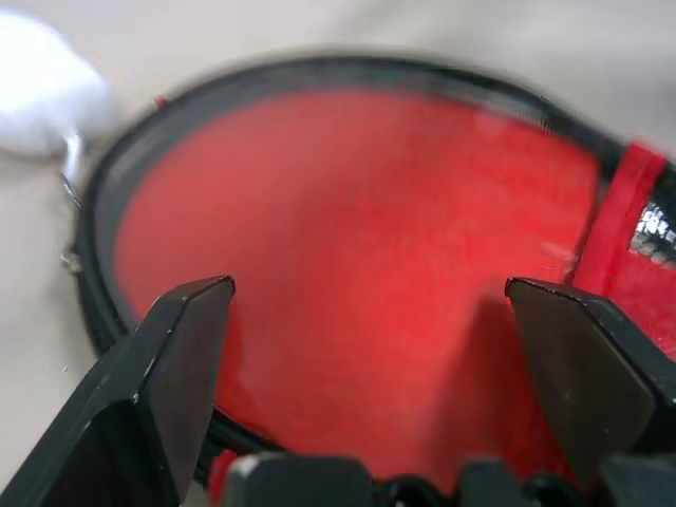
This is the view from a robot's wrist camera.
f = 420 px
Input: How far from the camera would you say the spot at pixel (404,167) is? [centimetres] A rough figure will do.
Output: Roughly 14 centimetres
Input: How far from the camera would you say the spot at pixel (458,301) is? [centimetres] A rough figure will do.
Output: Roughly 11 centimetres
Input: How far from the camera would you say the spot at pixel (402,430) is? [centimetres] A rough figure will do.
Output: Roughly 9 centimetres
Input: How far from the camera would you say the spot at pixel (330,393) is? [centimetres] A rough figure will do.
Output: Roughly 10 centimetres
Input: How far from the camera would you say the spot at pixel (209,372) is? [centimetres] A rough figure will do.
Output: Roughly 8 centimetres
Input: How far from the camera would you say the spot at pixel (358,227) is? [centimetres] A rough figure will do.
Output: Roughly 13 centimetres
